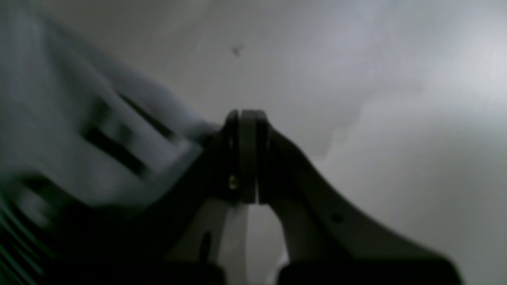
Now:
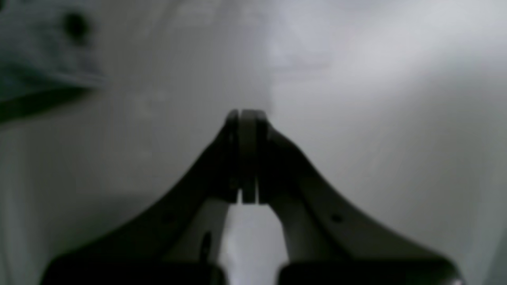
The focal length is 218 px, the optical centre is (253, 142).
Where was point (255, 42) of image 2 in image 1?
[325, 134]
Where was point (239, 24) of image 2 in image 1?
[311, 105]
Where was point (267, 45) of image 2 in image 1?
[339, 140]
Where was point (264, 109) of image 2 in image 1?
hidden
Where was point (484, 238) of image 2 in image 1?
out of view
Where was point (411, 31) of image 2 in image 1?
out of view
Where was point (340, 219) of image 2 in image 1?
on the gripper
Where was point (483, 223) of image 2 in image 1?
out of view
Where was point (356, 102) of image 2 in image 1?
[436, 236]
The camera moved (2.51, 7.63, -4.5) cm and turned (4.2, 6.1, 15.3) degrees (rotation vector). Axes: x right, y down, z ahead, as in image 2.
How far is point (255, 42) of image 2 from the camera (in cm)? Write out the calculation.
Match in image 1: (325, 134)
Lens distortion: small
Corrected for the turn = (325, 134) rotated by (-4.2, -6.1, -15.3) degrees = (298, 135)
Disparity in y = 135 − 42 = 93 px
Pixels from centre = 135 − 142 = -7 px
Depth = (focal length × move down − pixels from centre × move ahead) / disparity = (218 × 7.63 − (-7) × (-4.5)) / 93 = (1663.34 − 31.5) / 93 = 1631.84 / 93 = 17.5 cm
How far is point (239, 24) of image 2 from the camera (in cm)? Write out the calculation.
Match in image 1: (311, 105)
Lens distortion: small
Corrected for the turn = (311, 105) rotated by (-4.2, -6.1, -15.3) degrees = (277, 111)
Disparity in y = 111 − 24 = 87 px
Pixels from centre = 111 − 142 = -31 px
Depth = (focal length × move down − pixels from centre × move ahead) / disparity = (218 × 7.63 − (-31) × (-4.5)) / 87 = (1663.34 − 139.5) / 87 = 1523.84 / 87 = 17.5 cm
